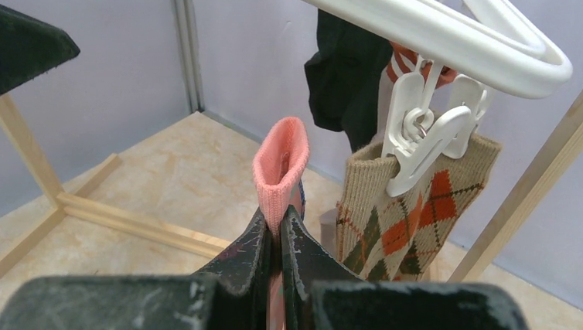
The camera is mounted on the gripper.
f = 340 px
- What's the distance from my viewpoint to the spot at column 280, row 243?
- That's 111 mm.
- Less than 910 mm between the lens and the spot at column 92, row 62? Reply YES or NO.
- YES
- How far away does the spot at column 225, row 17 sit from the point where this was shot?
- About 649 mm from the camera.
- The spot at column 534, row 234 — depth?
- It's roughly 491 mm from the lens.
- Need depth of the spot at column 158, row 134 from the camera.
- It's 730 mm away.
